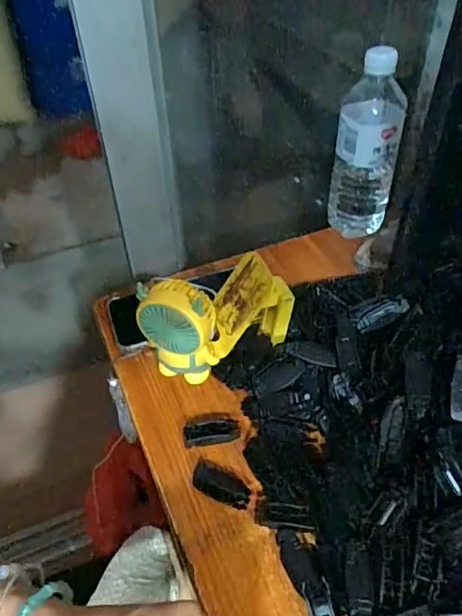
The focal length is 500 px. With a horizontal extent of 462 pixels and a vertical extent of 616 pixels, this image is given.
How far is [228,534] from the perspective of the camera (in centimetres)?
38.1

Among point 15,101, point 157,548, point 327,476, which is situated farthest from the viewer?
point 15,101

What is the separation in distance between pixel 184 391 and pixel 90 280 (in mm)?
1069

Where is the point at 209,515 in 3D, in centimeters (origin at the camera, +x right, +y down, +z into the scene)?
(-1.7, 16.4, 39.2)

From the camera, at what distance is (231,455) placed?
421mm

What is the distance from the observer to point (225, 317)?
0.47m

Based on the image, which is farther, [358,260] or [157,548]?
[358,260]

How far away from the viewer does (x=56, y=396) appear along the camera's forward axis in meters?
1.23

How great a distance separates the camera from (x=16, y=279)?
61.34 inches

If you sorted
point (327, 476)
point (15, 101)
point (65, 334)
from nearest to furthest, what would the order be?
point (327, 476), point (65, 334), point (15, 101)

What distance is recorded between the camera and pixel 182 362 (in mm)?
467

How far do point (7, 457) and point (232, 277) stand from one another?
2.864 ft

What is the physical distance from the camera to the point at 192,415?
1.509 feet

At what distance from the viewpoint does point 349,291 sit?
20.65 inches

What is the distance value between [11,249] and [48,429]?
0.78 m

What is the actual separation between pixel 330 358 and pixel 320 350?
16 mm

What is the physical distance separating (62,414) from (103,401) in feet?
0.33

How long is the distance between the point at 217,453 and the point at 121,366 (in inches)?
5.65

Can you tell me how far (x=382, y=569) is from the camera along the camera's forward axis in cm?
33.1

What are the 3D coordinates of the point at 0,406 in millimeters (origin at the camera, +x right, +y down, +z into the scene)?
(-570, 245, 1215)

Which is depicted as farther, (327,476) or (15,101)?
(15,101)

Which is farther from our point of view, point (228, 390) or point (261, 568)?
point (228, 390)

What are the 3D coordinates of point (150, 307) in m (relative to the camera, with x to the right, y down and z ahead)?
(-0.069, 0.000, 0.426)
